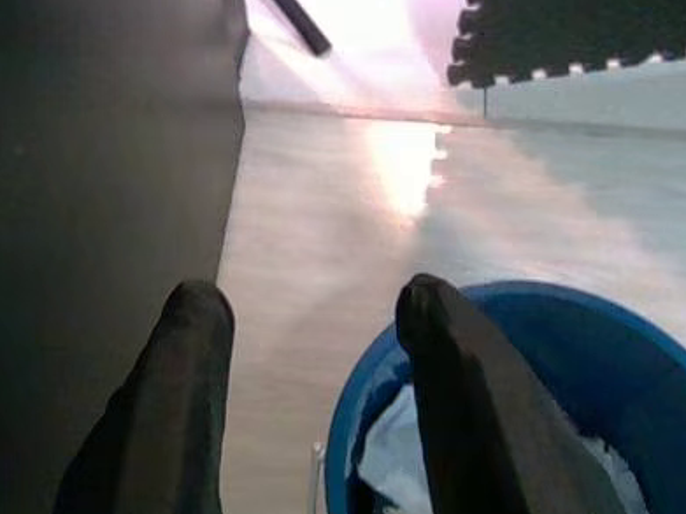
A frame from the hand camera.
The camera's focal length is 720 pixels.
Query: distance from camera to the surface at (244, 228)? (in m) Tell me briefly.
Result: In this image, the depth of the surface at (244, 228) is roughly 0.854 m.
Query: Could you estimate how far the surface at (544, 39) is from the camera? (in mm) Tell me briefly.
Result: The surface at (544, 39) is at a depth of 883 mm.
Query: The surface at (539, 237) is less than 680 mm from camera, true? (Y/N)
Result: N.
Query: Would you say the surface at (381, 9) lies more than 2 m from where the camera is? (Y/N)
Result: N.
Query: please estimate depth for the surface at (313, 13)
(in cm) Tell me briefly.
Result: Seen from the camera, the surface at (313, 13) lies at a depth of 102.5 cm.
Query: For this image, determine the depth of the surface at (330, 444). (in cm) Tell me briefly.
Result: The camera sees the surface at (330, 444) at a depth of 50.0 cm.
